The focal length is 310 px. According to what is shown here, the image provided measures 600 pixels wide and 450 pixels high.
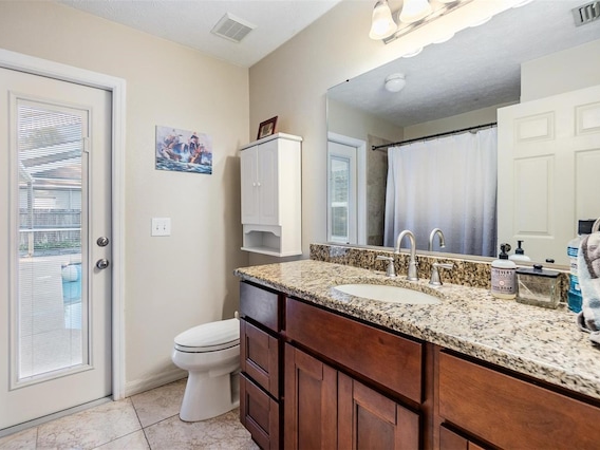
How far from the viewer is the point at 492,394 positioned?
0.65m

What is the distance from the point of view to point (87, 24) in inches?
70.7

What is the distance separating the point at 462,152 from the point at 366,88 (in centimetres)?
63

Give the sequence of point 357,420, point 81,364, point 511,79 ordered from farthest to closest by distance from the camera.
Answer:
point 81,364 > point 511,79 > point 357,420

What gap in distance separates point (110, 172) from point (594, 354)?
2.28 m

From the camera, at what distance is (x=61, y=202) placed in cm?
177

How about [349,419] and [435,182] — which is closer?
[349,419]

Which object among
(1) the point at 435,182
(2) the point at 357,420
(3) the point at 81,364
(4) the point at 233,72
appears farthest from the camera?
(4) the point at 233,72

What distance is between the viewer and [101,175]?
1.89m

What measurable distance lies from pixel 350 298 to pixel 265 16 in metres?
1.74

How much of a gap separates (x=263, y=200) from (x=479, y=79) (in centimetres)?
131

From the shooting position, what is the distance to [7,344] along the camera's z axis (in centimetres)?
163

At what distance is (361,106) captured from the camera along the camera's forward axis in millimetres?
1666

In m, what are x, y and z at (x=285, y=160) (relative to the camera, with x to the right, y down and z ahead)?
(-0.09, -0.41, 1.94)

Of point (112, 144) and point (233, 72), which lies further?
point (233, 72)

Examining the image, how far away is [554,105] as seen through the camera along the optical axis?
3.47 ft

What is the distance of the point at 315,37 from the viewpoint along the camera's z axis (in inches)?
75.0

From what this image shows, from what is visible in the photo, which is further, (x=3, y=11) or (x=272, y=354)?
(x=3, y=11)

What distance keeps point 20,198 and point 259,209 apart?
1337 mm

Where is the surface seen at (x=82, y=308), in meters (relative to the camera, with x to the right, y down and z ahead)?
(-1.34, 0.52, 1.85)

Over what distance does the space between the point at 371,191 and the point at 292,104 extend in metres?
0.90

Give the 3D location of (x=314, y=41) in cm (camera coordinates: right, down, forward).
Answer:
(9, -114, 191)

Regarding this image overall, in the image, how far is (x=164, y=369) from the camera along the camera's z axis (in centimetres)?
213
